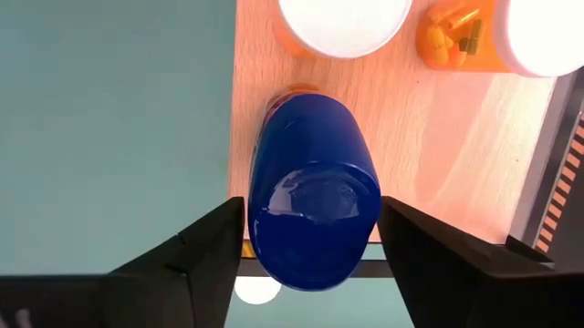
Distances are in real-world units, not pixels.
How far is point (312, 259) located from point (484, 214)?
0.164m

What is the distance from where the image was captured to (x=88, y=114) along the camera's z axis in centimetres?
29.1

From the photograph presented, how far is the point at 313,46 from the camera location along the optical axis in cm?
9.8

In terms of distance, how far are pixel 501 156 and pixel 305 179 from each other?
0.549 feet

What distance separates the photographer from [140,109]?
0.296 m

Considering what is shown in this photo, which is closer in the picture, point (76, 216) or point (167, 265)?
point (167, 265)

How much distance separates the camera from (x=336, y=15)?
0.314 ft

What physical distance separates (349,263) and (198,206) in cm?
26.3

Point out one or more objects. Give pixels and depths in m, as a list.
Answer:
- blue bottle (315, 210): 0.092 m

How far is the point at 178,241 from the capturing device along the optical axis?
7.1 cm

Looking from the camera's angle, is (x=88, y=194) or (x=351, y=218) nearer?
(x=351, y=218)

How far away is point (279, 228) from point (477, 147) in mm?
157

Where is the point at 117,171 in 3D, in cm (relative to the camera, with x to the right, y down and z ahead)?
(-18.2, 0.8, 31.0)

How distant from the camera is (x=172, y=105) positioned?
29.9 centimetres

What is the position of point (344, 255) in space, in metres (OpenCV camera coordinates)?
(0.018, 0.030, 0.097)

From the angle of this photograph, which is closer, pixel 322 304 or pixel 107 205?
pixel 107 205

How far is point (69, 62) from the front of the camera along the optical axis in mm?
277

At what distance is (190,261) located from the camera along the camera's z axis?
0.204 ft
